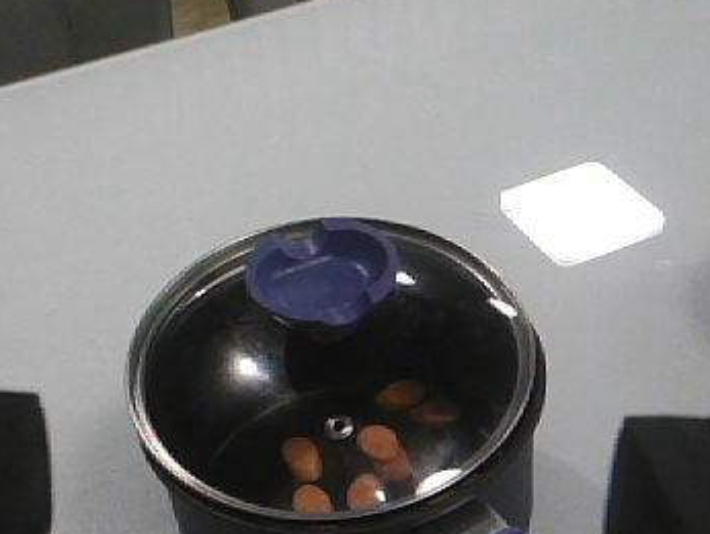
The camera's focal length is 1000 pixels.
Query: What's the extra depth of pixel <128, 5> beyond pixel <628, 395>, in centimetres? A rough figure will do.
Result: 76 cm
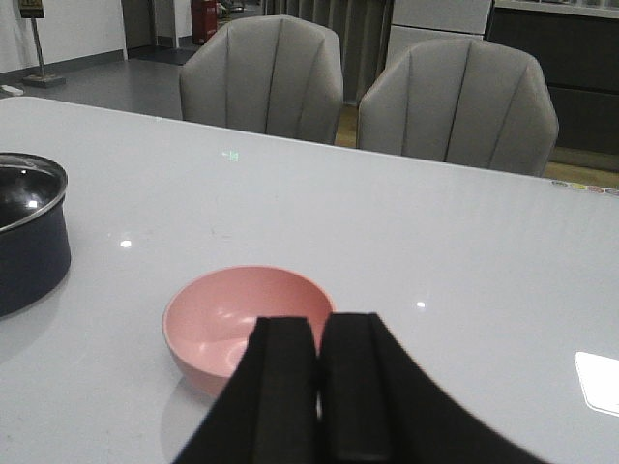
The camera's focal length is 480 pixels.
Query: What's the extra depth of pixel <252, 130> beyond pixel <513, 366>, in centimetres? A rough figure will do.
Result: 103 cm
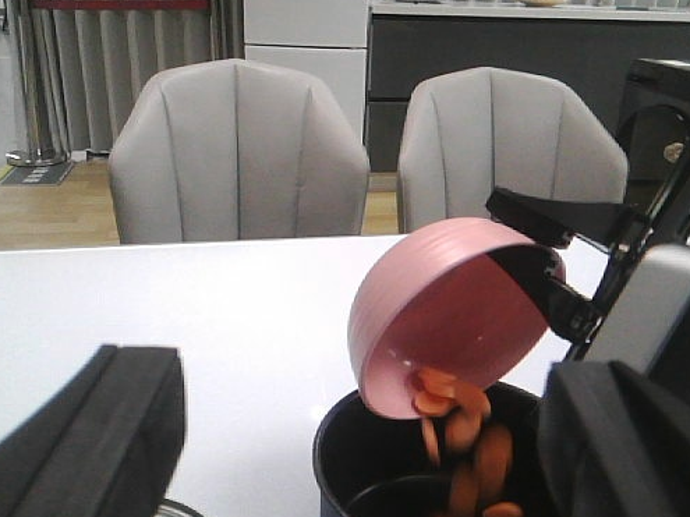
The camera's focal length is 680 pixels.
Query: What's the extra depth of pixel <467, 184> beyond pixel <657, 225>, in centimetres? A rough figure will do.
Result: 111 cm
